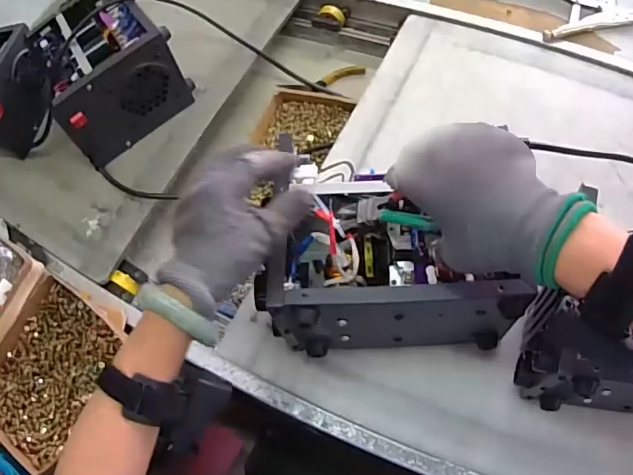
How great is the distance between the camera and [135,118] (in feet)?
2.414

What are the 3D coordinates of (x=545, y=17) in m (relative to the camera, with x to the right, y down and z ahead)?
(0.369, -0.349, 0.738)

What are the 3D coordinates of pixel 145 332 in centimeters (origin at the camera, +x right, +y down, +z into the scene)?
(-12.6, 7.2, 37.2)

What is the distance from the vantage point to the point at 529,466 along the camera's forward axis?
47.2 centimetres

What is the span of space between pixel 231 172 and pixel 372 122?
0.341 m

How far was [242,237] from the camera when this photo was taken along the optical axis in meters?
0.391

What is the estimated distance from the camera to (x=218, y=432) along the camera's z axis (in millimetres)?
914

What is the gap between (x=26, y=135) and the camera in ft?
2.648

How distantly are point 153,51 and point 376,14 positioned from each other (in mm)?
385

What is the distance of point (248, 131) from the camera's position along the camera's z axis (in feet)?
2.620

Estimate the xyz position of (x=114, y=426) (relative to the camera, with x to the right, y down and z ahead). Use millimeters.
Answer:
(-146, 140, 346)

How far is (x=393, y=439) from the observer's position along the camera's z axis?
0.521 metres

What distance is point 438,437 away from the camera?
0.514 metres

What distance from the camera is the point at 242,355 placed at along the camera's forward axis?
59.8cm
